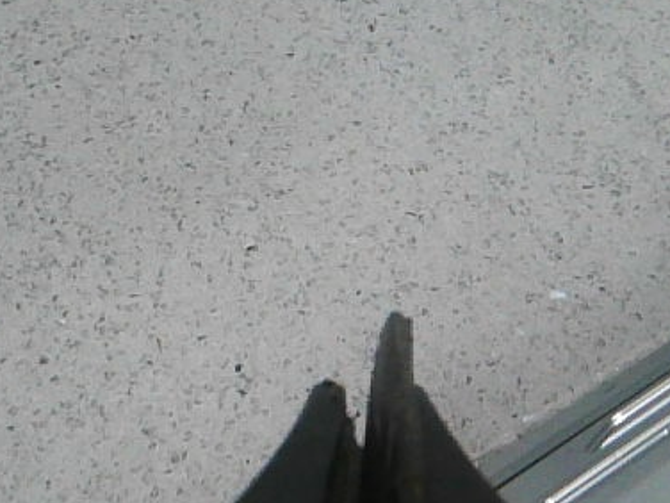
(1) what depth is the spot at pixel (637, 91) at
Round it.
Solution: roughly 0.32 metres
(2) what depth is the spot at pixel (243, 400) at
Round it.
Solution: roughly 0.27 metres
(3) what depth is the spot at pixel (129, 86) at
Round it.
Solution: roughly 0.33 metres
(4) what depth is the spot at pixel (640, 15) at
Round it.
Solution: roughly 0.33 metres
(5) what depth is the spot at pixel (612, 309) at
Round it.
Solution: roughly 0.28 metres
